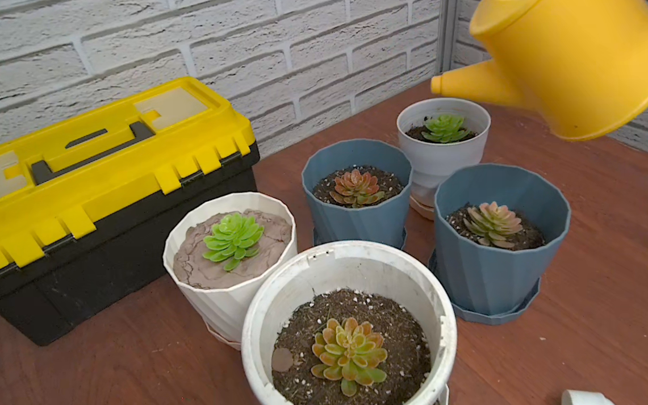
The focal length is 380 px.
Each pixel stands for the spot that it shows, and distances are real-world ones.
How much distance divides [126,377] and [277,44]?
1.795 ft

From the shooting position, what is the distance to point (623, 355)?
385 millimetres

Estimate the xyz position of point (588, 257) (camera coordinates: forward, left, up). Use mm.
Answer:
(483, -355, -69)

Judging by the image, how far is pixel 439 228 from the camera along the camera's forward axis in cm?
39.6

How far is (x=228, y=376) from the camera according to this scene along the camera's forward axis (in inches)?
16.71

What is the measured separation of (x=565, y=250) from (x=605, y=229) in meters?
0.078

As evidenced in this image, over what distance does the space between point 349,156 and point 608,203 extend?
399mm

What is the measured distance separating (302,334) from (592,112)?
274 millimetres

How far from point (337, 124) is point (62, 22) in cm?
50.4

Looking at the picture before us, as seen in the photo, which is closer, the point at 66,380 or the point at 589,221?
the point at 66,380

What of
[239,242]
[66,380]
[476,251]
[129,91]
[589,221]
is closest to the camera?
[476,251]

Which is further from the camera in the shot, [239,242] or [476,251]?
[239,242]

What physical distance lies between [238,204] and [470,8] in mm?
724

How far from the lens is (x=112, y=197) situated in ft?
1.504

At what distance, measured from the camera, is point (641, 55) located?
22.3 cm

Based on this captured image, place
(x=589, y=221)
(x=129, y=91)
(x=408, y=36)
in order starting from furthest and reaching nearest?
(x=408, y=36) > (x=129, y=91) > (x=589, y=221)

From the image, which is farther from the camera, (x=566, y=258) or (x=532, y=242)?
(x=566, y=258)

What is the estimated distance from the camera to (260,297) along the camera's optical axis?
32.3 centimetres

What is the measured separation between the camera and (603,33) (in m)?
0.219

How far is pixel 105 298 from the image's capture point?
0.514 metres

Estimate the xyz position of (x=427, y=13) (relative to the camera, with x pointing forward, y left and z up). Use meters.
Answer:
(0.891, -0.242, 0.401)

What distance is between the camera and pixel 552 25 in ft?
0.728

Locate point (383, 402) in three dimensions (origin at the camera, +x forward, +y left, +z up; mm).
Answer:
(288, -47, -148)
